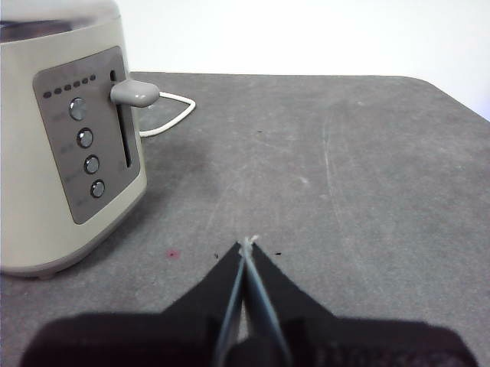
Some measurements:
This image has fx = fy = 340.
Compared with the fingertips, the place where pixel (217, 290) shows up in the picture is lower.
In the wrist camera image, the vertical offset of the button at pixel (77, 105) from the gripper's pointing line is 3.8 cm up.
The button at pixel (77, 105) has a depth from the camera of 22.5 cm.
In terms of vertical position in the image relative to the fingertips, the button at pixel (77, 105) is further up.
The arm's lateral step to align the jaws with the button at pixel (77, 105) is 11.2 cm to the left.
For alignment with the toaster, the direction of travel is left.
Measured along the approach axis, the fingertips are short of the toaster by 10.5 cm.
